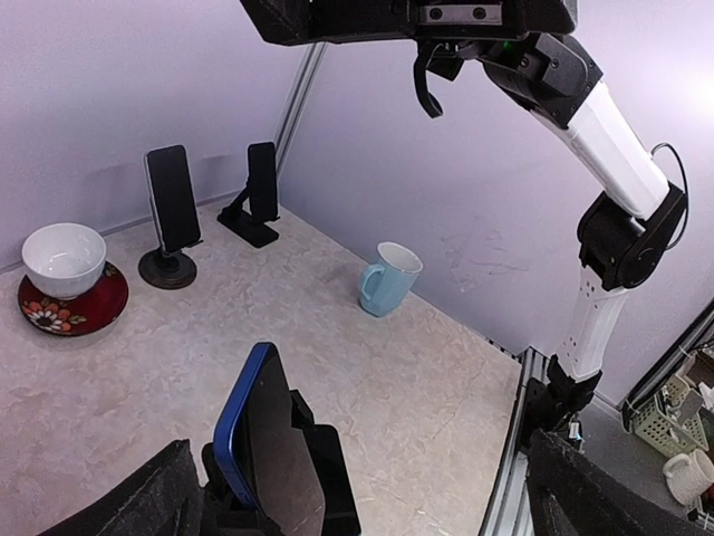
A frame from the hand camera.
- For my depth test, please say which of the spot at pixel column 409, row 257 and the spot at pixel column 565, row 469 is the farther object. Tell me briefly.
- The spot at pixel column 409, row 257, by depth.
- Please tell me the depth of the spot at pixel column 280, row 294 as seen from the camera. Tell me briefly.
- Roughly 63.3 centimeters from the viewpoint.
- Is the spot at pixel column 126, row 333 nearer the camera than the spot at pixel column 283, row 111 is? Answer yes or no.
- Yes
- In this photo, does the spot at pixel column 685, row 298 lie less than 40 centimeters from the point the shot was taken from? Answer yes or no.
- No
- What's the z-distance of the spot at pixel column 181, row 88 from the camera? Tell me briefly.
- Depth: 56.5 centimeters.
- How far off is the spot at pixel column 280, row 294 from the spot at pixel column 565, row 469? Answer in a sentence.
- I'd say 58.5 centimeters.
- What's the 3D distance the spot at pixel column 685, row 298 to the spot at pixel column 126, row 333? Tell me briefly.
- Just about 97.8 centimeters.
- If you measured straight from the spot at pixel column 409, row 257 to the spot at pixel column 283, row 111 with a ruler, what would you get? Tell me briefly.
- Straight line: 46.4 centimeters.
